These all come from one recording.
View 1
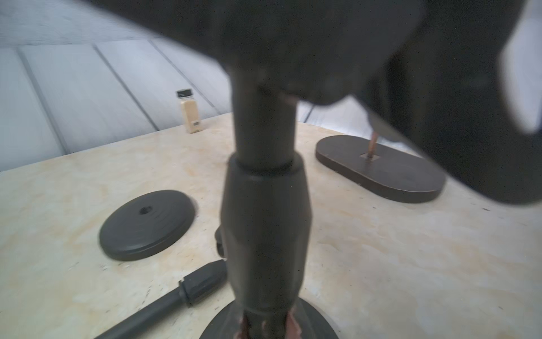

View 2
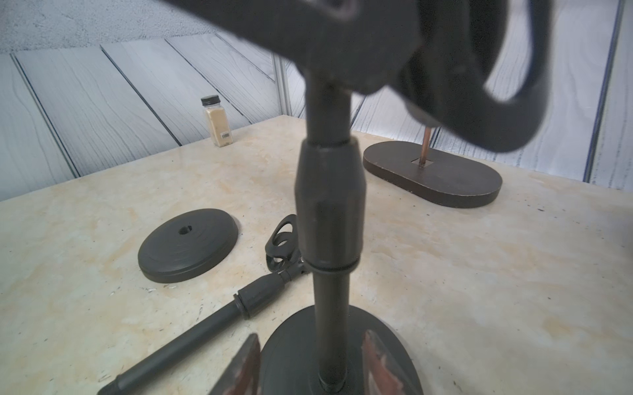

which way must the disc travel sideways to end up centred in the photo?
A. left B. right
B
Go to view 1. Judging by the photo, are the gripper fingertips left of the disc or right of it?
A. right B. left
A
